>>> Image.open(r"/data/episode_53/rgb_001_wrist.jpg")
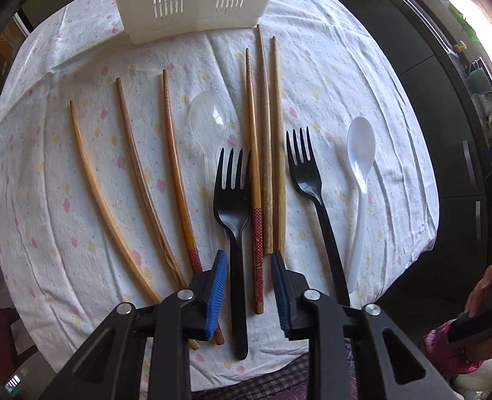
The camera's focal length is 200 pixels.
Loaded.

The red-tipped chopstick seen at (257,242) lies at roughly 5.6 inches from the camera.
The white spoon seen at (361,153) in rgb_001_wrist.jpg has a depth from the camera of 6.5 inches.
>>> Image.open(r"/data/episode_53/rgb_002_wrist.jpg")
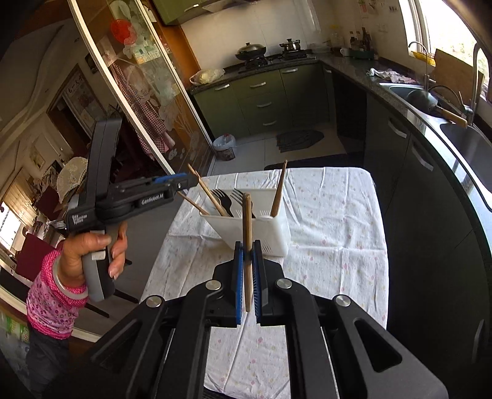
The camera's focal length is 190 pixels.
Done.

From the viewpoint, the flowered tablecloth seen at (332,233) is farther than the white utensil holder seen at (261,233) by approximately 2.7 inches.
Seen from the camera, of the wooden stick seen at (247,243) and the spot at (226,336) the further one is the spot at (226,336).
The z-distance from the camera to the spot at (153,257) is 58.4 inches.
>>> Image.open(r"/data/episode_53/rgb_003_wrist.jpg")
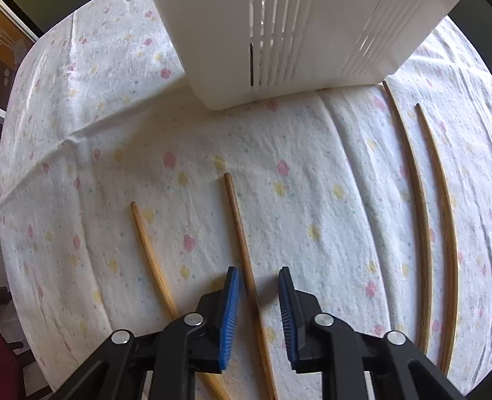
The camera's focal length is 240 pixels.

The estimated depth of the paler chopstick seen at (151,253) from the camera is 5.1 inches.
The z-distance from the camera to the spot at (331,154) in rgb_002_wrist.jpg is 60.9 inches.
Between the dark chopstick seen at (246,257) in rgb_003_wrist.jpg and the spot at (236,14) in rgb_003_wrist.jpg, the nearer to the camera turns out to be the spot at (236,14) in rgb_003_wrist.jpg.
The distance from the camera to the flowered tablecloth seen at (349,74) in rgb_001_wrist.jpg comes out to 7.2 inches.
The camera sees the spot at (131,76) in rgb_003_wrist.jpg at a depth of 5.9 inches.
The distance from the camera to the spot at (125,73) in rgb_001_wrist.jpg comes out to 5.1 inches.
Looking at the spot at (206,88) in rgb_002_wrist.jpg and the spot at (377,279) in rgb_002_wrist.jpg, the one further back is the spot at (206,88) in rgb_002_wrist.jpg.
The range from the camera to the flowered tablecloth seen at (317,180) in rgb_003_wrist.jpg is 5.2 inches.
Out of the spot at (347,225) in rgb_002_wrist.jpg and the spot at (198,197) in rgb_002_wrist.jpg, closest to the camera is the spot at (347,225) in rgb_002_wrist.jpg.
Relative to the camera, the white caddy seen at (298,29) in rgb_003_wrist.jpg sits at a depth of 3.1 inches.
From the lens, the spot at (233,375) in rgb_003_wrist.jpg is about 4.7 inches away.
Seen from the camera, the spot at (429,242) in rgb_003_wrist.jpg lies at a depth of 4.9 inches.
